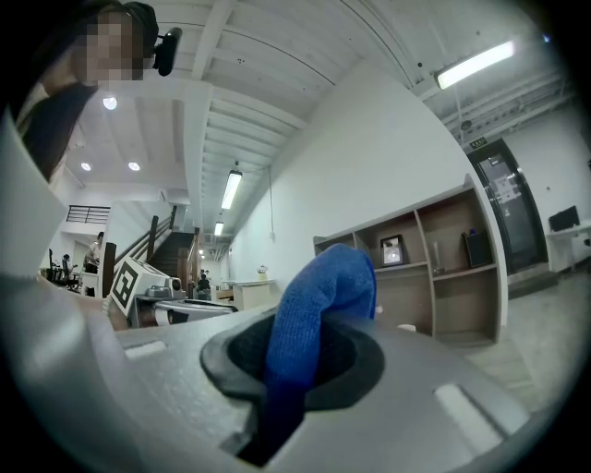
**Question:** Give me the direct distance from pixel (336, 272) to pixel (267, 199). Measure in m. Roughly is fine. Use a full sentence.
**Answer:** Pixel (336, 272) and pixel (267, 199) are 2.24 meters apart.

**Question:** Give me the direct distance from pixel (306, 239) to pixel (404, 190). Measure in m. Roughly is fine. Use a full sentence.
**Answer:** Pixel (306, 239) and pixel (404, 190) are 0.89 meters apart.

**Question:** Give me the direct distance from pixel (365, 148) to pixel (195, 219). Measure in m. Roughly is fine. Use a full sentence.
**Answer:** Pixel (365, 148) and pixel (195, 219) are 4.01 meters apart.

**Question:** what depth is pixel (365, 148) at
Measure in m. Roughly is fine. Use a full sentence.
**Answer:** The distance between the lens and pixel (365, 148) is 0.82 meters.

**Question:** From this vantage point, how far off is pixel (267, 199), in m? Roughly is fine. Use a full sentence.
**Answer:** Seen from the camera, pixel (267, 199) lies at a depth of 2.19 meters.

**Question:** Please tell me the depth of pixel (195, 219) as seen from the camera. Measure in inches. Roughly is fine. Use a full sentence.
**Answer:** Relative to the camera, pixel (195, 219) sits at a depth of 127 inches.

